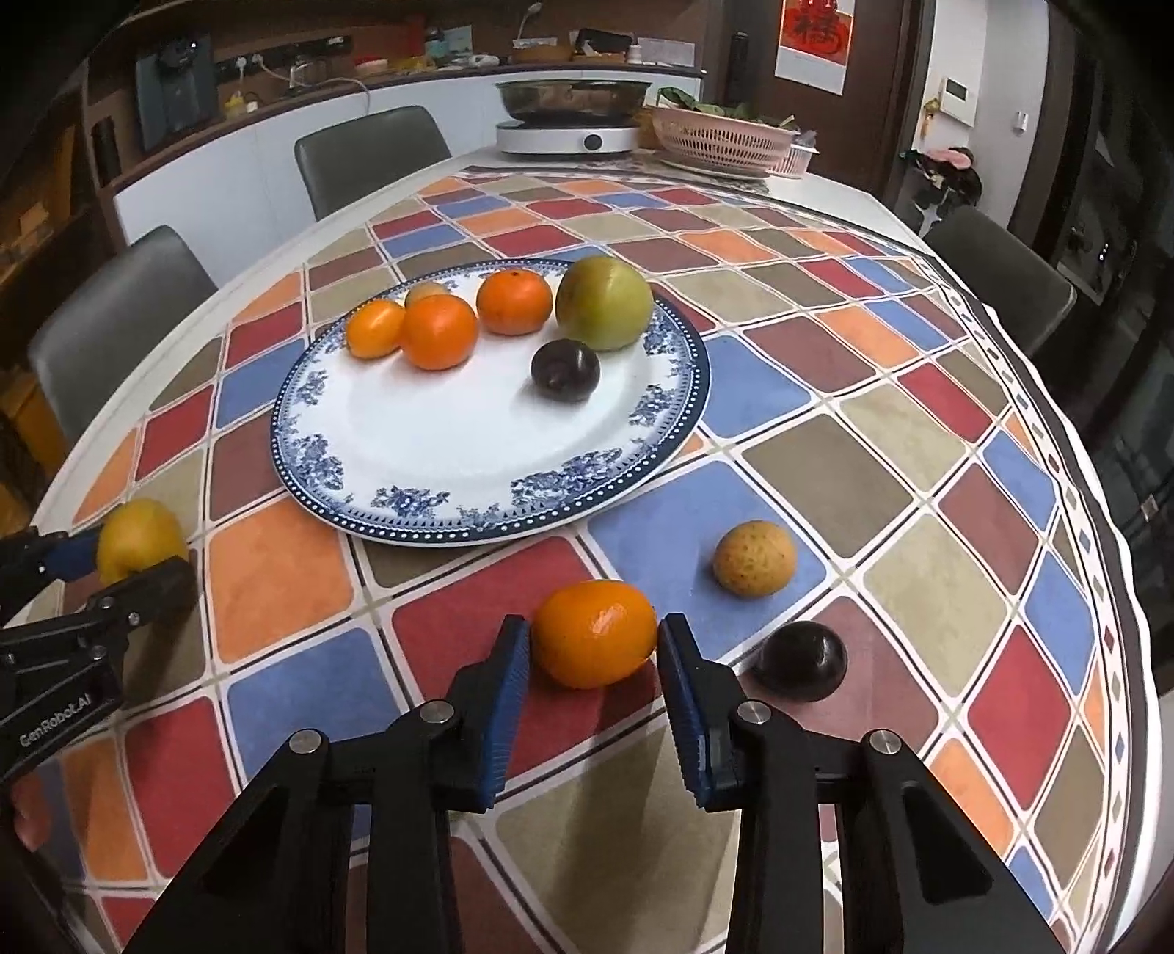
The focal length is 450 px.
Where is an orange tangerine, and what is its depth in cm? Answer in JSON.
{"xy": [591, 632], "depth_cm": 11.1}
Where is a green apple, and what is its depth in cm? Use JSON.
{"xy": [602, 301], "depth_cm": 19.1}
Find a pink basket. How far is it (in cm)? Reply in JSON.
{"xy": [722, 138], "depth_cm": 45.7}
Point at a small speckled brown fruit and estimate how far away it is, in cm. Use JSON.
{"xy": [755, 558], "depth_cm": 13.4}
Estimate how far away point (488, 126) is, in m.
1.355
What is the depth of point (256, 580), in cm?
14.2
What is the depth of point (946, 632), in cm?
13.7
